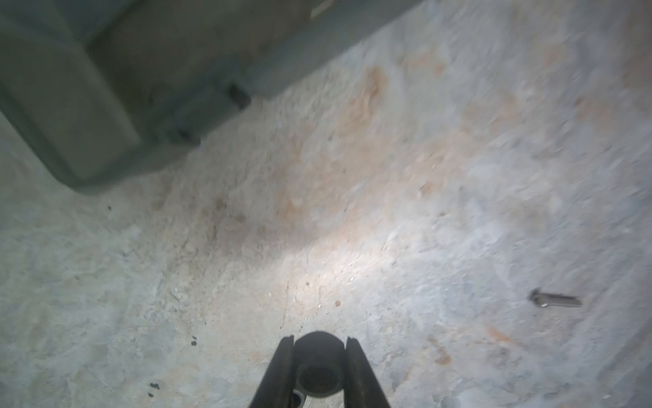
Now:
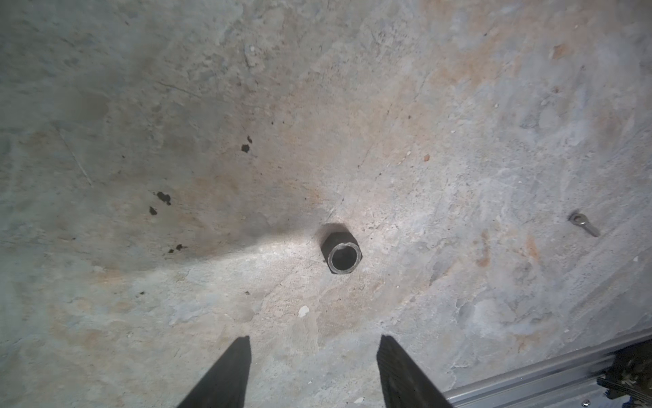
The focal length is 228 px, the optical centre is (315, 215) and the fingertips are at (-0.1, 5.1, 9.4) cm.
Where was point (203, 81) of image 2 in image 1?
[153, 317]
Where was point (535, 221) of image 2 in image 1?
[487, 313]
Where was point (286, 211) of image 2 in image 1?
[238, 371]
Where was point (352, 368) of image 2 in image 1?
out of view
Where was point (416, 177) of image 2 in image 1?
[335, 319]
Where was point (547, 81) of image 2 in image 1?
[427, 212]
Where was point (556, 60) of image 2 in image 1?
[427, 196]
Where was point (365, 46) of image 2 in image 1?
[250, 257]
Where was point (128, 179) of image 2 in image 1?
[131, 381]
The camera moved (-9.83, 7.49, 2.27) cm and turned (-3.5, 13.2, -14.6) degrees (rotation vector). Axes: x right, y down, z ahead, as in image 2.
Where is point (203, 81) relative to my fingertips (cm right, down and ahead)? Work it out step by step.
Match in image 1: (153, 317)
Lens distortion: small, but non-square pixels can throw off triangulation
Depth by eye ≈ 9.8 cm
Right of the camera ≈ -4.8 cm
Down from the camera ≈ -5.4 cm
From the fingertips = (right, down, depth) - fingertips = (-4.8, -5.4, 9.8) - (-0.1, 5.1, 9.4) = (-4.7, -10.5, 0.4) cm
Would the fingertips close on that exact spot? no
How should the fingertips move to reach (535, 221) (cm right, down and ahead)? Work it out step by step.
Match in image 1: (487, 313)
Lens distortion: small
With the camera's turn undone = (487, 313) rotated by (3.5, -13.2, 14.6) degrees = (390, 315)
Disparity in x = 390 - 535 = -145 px
Pixels from centre = 390 - 315 = 75 px
Depth = (focal length · move right - pixels from centre · move ahead) / disparity = (228 · (-9.83) - 75 · 2.27) / (-145) = (-2241.24 - 170.25) / (-145) = -2411.49 / (-145) = 16.6 cm
Right of the camera = (x - centre x) · depth / focal length = (535 - 315) · 16.6 / 228 = 16.0 cm
Down from the camera = (y - centre y) · depth / focal length = (221 - 215) · 16.6 / 228 = 0.4 cm
From the fingertips = (right, down, depth) - fingertips = (16.0, 0.4, 16.6) - (-0.1, 5.1, 9.4) = (16.1, -4.7, 7.2) cm
Would the fingertips close on that exact spot? no
